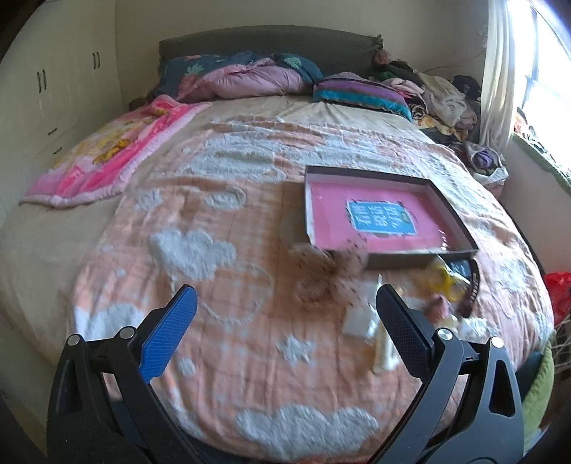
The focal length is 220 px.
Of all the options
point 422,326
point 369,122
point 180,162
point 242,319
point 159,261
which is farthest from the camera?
point 369,122

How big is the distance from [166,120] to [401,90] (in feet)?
5.174

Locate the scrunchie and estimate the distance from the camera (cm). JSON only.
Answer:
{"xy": [321, 259], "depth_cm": 25.2}

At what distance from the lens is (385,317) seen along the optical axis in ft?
0.310

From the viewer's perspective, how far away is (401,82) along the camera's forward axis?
1.248 m

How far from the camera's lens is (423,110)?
1274 millimetres

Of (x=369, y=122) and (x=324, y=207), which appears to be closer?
(x=324, y=207)

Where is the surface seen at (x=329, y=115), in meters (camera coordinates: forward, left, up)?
(0.875, -0.196, 0.496)

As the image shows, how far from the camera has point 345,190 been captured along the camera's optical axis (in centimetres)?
43.0

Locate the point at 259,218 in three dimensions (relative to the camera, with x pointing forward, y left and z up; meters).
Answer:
(0.355, 0.041, 0.015)

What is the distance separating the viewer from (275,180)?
44.0 centimetres

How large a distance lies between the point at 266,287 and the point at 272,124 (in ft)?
1.945

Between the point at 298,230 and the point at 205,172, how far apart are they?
10.71 inches

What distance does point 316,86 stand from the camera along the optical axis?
1.080m

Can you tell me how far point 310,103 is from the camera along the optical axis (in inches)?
42.01

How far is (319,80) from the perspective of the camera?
44.72 inches

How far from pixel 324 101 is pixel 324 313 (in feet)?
3.856

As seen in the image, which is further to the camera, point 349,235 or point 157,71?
point 157,71
